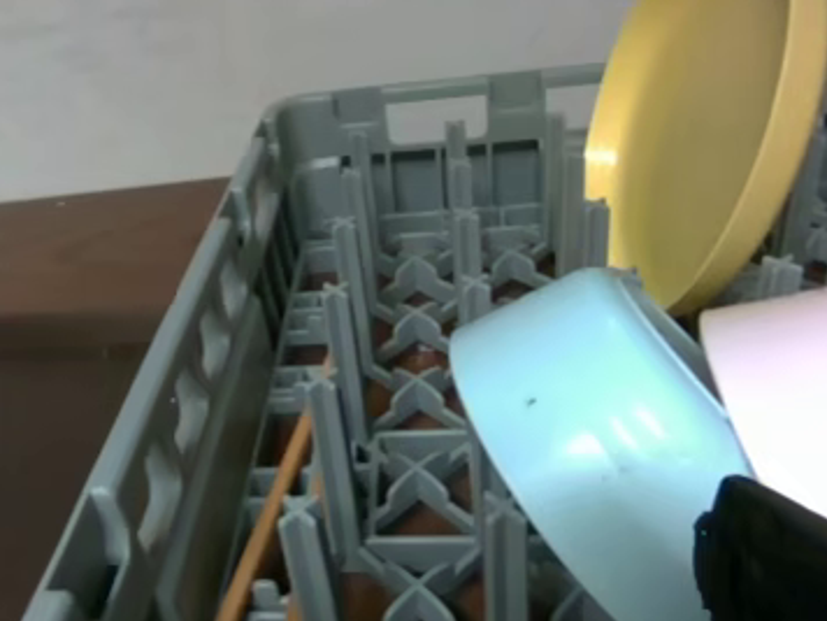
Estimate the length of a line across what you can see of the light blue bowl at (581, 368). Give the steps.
Physical size ≈ 5.0 cm
Edge pixels: (539, 532), (732, 435)
Apparent size = √((732 - 539)² + (532 - 435)²) = 216 px
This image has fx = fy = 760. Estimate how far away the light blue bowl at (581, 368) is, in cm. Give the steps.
Distance from the camera = focal length · physical size / apparent size = 760 · 5.0 / 216 = 17.6 cm
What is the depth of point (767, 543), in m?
0.082
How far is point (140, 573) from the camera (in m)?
0.212
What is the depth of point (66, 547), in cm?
18.7
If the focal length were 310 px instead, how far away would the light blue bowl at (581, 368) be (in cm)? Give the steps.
Distance from the camera = focal length · physical size / apparent size = 310 · 5.0 / 216 = 7.2 cm
